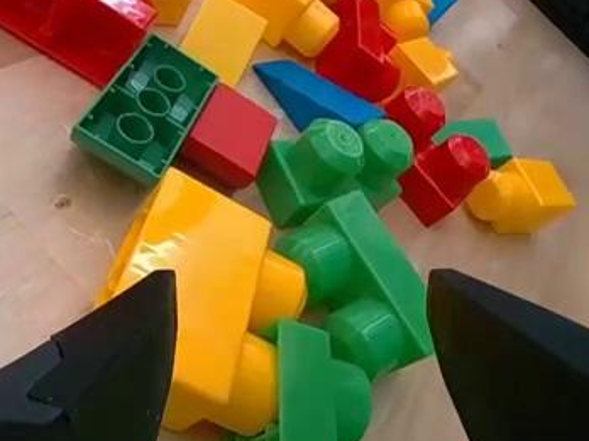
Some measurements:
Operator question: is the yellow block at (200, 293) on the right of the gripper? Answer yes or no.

No

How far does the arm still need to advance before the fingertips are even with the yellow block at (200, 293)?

0.037 m

